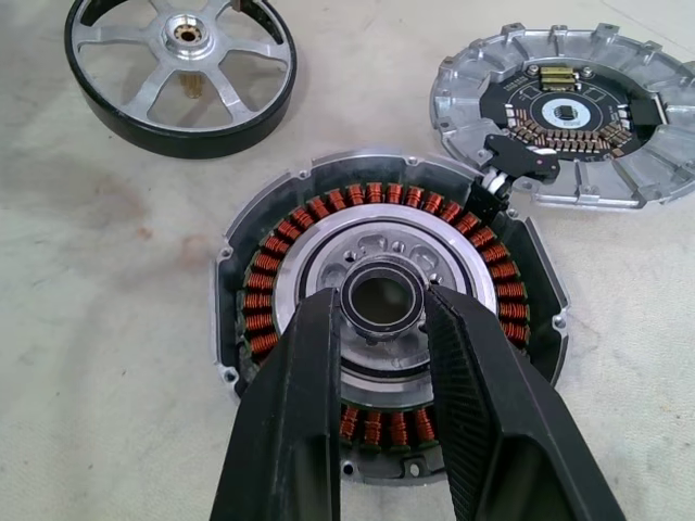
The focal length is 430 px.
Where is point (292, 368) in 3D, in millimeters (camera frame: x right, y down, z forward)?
(-8, 17, 67)

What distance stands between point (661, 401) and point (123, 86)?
0.754 ft

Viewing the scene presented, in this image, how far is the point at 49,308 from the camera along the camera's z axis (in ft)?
0.45

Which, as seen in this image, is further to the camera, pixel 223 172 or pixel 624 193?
pixel 223 172

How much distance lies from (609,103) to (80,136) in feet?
0.66

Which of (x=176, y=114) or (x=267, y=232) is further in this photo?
(x=176, y=114)

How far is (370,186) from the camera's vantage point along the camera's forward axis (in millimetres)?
135

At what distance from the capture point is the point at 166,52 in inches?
6.07

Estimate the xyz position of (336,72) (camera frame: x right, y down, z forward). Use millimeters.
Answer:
(-3, -85, 193)

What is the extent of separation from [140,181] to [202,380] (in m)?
0.08

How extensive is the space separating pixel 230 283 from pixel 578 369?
106 mm

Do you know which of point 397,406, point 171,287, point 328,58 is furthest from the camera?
point 328,58

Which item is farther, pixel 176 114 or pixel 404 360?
pixel 176 114

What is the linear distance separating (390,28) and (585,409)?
185 mm

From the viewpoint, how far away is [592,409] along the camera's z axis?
0.12m

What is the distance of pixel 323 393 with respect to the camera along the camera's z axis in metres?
0.06

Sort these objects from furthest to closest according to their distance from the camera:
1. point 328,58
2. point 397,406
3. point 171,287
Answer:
point 328,58 → point 171,287 → point 397,406

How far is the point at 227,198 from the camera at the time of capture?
0.519 feet

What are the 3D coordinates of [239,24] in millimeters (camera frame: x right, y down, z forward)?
(-46, -106, 190)

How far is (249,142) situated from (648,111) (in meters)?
0.14

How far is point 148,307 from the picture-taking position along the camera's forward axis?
13.7cm

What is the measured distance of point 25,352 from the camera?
0.13 meters

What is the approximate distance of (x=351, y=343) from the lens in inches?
4.31
